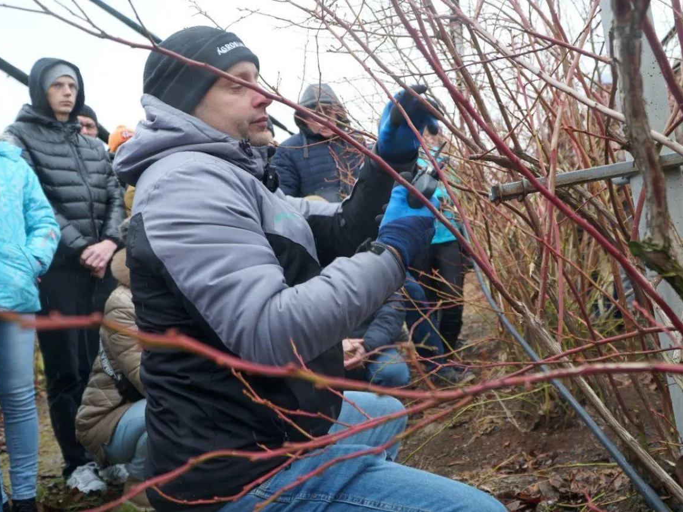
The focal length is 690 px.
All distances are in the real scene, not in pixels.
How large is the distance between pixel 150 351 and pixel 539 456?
1939mm

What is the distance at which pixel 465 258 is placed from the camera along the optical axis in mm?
4395

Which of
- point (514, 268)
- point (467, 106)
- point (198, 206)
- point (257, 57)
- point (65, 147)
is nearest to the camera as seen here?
point (467, 106)

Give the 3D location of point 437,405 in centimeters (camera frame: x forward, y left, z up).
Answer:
(75, -11, -16)

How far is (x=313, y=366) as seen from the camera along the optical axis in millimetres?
1600

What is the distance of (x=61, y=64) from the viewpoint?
3.77 m

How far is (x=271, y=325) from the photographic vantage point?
1.41 meters

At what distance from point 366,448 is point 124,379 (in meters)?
1.70

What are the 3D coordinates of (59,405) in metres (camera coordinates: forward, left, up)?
(3.54, 1.45, -0.77)

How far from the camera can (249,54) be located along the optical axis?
1910mm

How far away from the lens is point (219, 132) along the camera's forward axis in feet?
5.66

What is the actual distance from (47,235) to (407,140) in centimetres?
200

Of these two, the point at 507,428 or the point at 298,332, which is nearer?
the point at 298,332

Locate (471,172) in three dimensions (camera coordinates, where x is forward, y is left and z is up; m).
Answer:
(3.10, -0.59, 0.38)

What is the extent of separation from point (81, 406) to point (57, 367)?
59cm

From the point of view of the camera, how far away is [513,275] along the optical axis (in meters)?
3.13

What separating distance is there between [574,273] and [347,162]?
5.79 feet

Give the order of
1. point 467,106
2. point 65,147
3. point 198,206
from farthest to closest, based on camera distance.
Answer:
point 65,147, point 198,206, point 467,106

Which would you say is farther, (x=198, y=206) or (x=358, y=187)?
(x=358, y=187)

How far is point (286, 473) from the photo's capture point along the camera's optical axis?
60.1 inches

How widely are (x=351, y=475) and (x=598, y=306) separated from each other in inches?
107

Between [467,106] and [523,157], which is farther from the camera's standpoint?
[523,157]

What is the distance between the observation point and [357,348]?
10.6 ft
